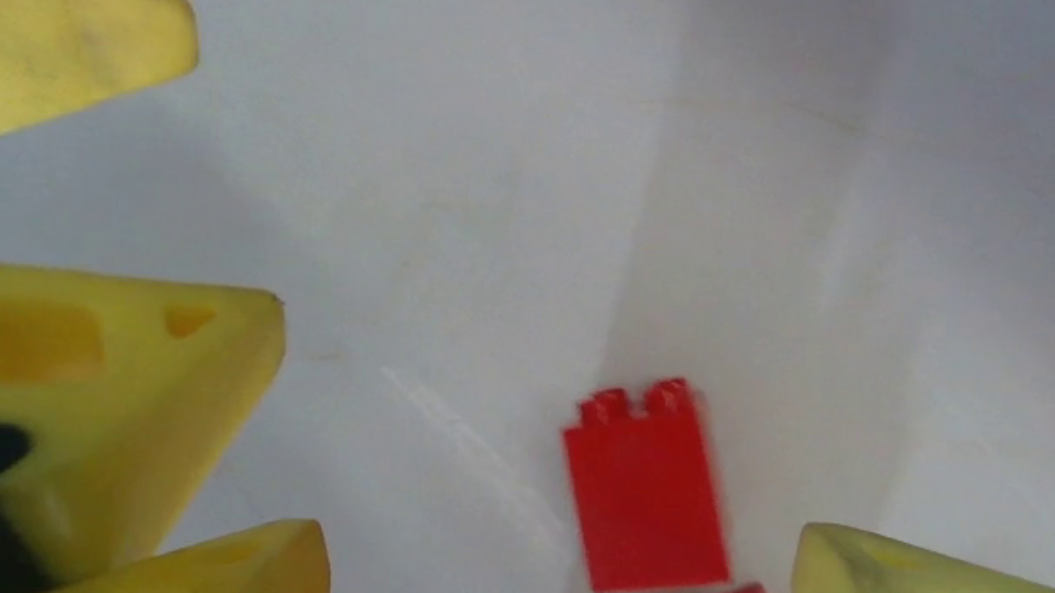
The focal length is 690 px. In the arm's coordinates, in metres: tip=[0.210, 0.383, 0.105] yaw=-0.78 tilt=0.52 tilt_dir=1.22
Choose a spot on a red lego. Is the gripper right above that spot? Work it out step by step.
Red lego: pixel (643, 486)
Where the gripper would land: (624, 463)
Gap right in the image ~ 0.005 m
Gap up in the image ~ -0.005 m
Image right, in the arm's axes = (cos(yaw), sin(yaw)) = (cos(-0.78), sin(-0.78)) = (0.711, -0.703)
Image up, in the arm's axes = (-sin(yaw), cos(yaw)) = (0.703, 0.711)
Move = gap right * image right + gap up * image up = 0.005 * (0.711, -0.703) + (-0.005) * (0.703, 0.711) = (0.000, -0.007) m
Goal = tip + move = (0.210, 0.383) + (0.000, -0.007) = (0.210, 0.376) m
Length of the move = sqrt(0.000**2 + (-0.007)**2) = 0.007 m
Lined up (within 0.02 m)? 0.007 < 0.02, so yes
